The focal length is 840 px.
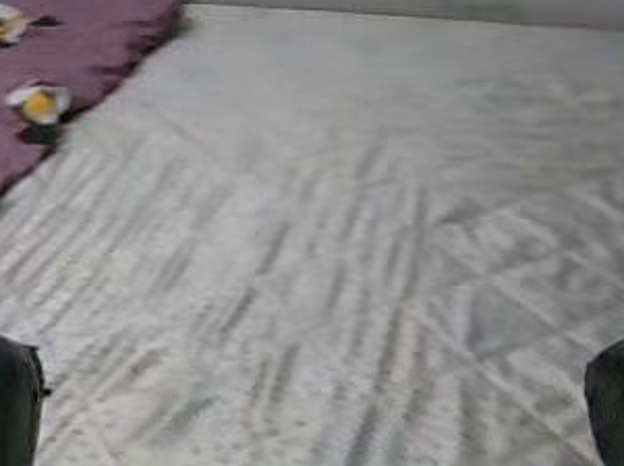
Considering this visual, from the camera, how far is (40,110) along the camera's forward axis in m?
1.020

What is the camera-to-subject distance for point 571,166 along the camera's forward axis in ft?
3.159

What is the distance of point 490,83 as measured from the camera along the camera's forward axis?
116.5 centimetres

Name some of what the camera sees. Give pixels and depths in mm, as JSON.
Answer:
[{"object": "mattress", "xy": [463, 299], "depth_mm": 749}]

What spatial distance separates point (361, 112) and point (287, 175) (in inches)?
7.42

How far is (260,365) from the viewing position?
0.666m

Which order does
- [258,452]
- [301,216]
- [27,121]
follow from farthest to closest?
[27,121] > [301,216] > [258,452]

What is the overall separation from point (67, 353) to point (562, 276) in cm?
44.2

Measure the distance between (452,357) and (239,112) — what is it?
0.517m

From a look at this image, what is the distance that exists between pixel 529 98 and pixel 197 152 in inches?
17.26

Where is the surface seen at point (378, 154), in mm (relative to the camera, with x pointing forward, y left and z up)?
(983, -74, 88)

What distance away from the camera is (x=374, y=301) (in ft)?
2.438

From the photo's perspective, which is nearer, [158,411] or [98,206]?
[158,411]

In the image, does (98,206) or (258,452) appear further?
(98,206)

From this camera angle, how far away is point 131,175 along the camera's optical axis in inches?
37.14

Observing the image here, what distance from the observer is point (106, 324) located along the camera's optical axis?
711 mm

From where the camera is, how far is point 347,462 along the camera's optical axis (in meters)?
0.580

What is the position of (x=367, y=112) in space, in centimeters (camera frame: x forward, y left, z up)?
(108.4, -6.8, 14.8)
